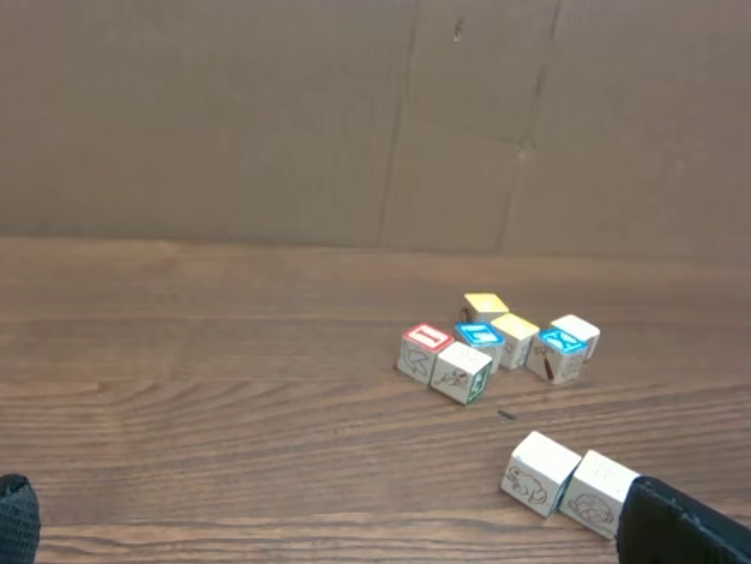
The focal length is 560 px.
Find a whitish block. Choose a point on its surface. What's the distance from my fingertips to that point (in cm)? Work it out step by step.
Where the fingertips would meet: pixel (313, 507), depth: about 9.5 cm
Whitish block: pixel (544, 462), depth: about 31.4 cm
Ahead = object depth - fingertip depth = 31.4 - 9.5 = 21.9 cm
Right of the fingertips: about 12.9 cm
Down from the fingertips: about 5.2 cm
Straight-line distance = sqrt(ahead^2 + right^2 + down^2) = sqrt(21.9^2 + 12.9^2 + 5.2^2) = 25.9 cm
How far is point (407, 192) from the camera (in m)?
0.614
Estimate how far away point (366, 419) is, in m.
0.379
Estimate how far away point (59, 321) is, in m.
0.448
